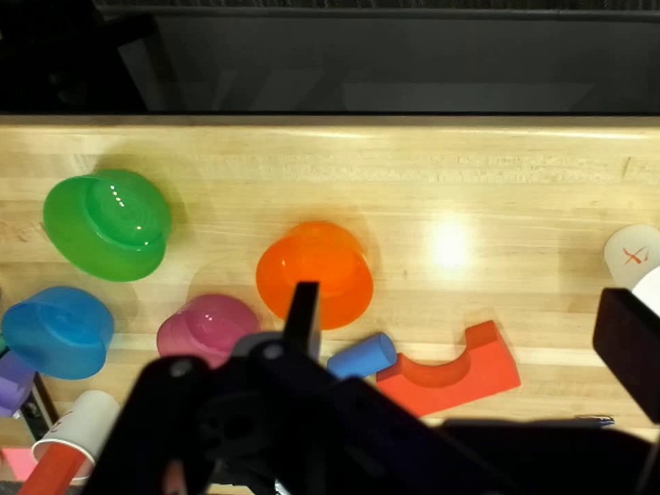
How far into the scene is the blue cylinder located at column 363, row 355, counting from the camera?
approximately 56.7 cm
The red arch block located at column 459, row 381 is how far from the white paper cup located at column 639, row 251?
approximately 23.6 cm
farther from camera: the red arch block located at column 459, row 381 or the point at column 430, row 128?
the red arch block located at column 459, row 381
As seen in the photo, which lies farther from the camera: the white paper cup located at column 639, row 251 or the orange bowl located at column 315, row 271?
the orange bowl
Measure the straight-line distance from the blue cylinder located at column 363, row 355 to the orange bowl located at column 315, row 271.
approximately 11.2 cm
